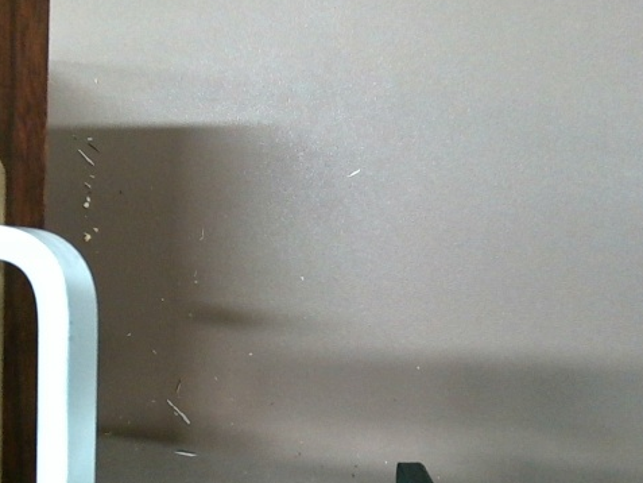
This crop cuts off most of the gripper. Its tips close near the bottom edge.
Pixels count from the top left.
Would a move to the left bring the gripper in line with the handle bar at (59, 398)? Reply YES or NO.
YES.
